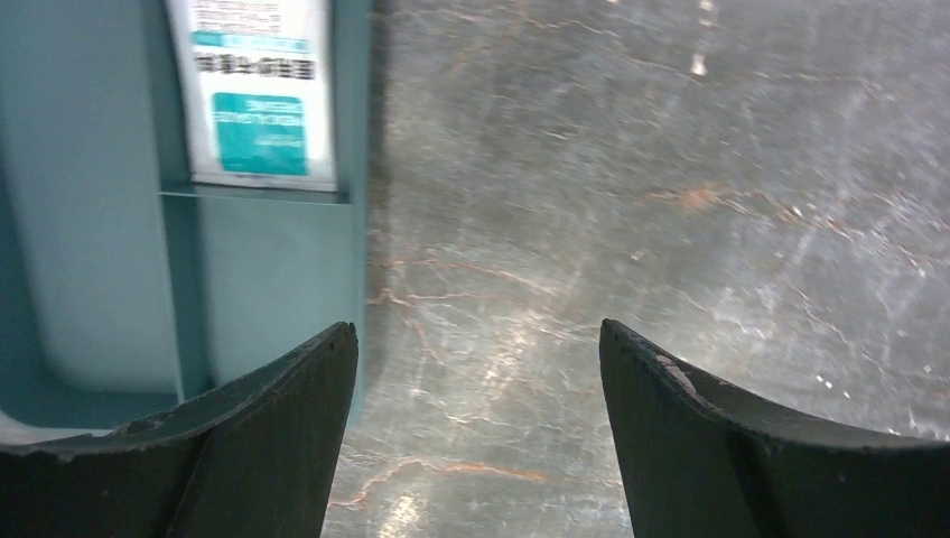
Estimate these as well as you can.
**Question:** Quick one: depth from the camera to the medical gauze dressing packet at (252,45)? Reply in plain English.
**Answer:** In camera coordinates, the medical gauze dressing packet at (252,45) has a depth of 18.5 centimetres.

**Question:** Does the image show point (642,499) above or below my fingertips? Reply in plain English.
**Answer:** Point (642,499) appears below the fingertips in the image.

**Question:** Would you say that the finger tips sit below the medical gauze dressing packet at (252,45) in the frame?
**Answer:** Yes.

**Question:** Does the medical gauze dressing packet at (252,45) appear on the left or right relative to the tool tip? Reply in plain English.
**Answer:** To line up with the medical gauze dressing packet at (252,45), the gripper must shift left.

